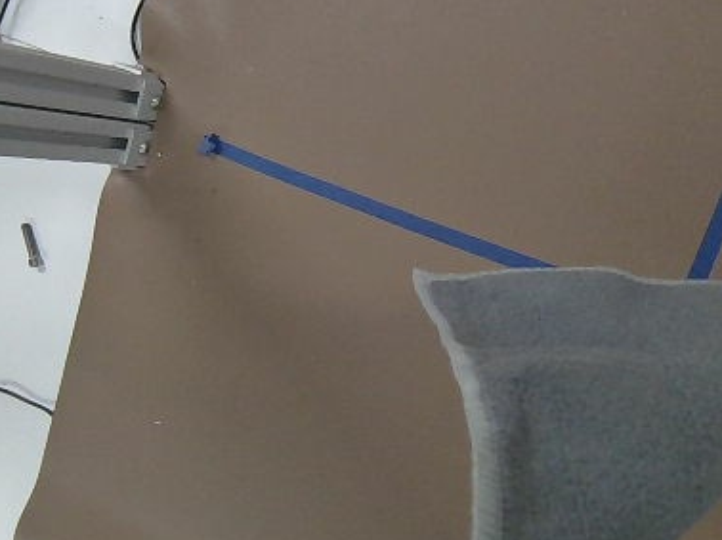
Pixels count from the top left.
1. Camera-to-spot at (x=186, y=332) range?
62.9 cm
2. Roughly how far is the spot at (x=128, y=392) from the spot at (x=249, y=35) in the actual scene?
27.3 cm
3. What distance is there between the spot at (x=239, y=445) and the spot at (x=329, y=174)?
20.1 cm
